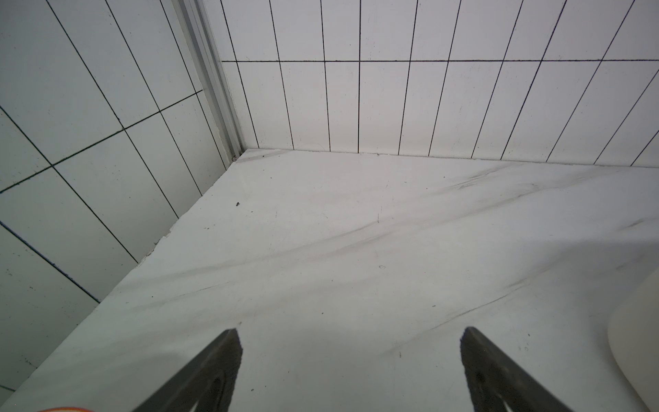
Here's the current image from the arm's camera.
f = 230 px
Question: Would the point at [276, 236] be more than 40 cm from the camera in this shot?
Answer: no

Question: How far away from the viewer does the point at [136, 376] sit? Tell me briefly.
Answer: Seen from the camera, the point at [136, 376] lies at a depth of 16.9 cm.

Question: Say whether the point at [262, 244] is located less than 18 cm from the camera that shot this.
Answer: no

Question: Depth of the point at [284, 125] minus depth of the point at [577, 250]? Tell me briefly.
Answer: The front-to-back separation from the point at [577, 250] back to the point at [284, 125] is 19.6 cm.

